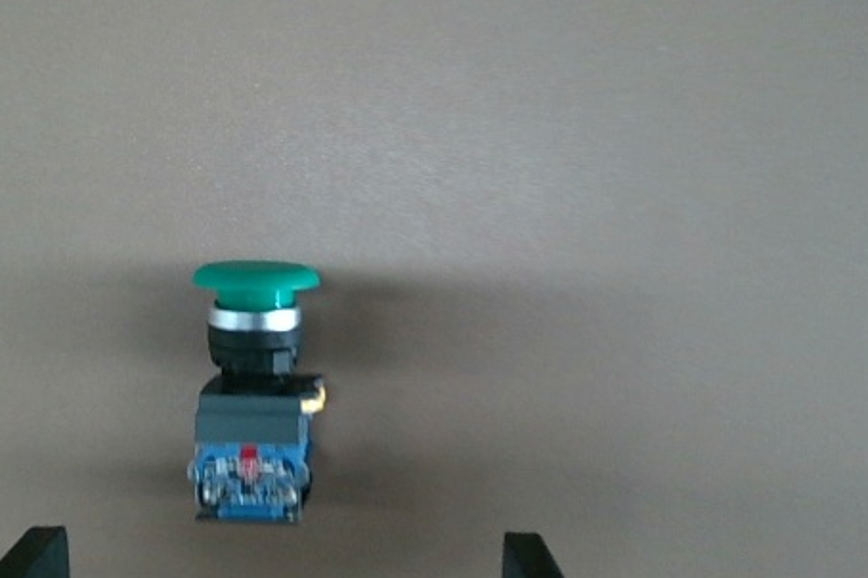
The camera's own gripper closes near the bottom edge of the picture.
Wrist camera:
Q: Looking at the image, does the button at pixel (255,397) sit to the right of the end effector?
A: No
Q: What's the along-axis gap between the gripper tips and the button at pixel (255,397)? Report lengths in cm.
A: Approximately 5.9cm
